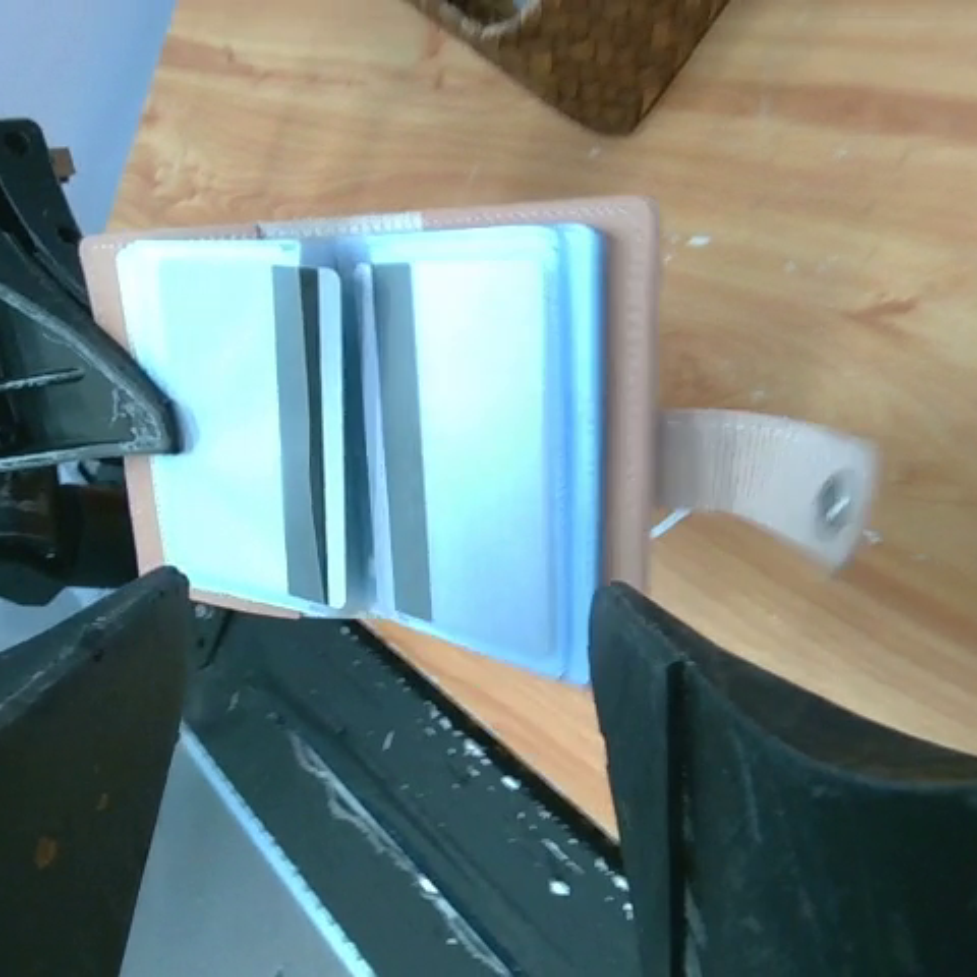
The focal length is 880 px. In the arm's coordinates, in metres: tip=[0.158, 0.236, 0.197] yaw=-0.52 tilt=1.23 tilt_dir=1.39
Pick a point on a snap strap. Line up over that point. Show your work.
Snap strap: at (760, 475)
Where the gripper would land: (553, 604)
Error right in the image ≈ 0.033 m
Error up in the image ≈ 0.027 m
Image right, in the arm's axes = (cos(yaw), sin(yaw)) = (cos(-0.52), sin(-0.52)) = (0.868, -0.497)
Image up, in the arm's axes = (-sin(yaw), cos(yaw)) = (0.497, 0.868)
Move = error right × image right + error up × image up = 0.033 × (0.868, -0.497) + 0.027 × (0.497, 0.868) = (0.042, 0.007) m
Goal = tip + move = (0.158, 0.236) + (0.042, 0.007) = (0.200, 0.243) m
Length of the move = √(0.042² + 0.007²) = 0.043 m
Lined up before the move (within 0.02 m)? 0.043 ≥ 0.02, so no
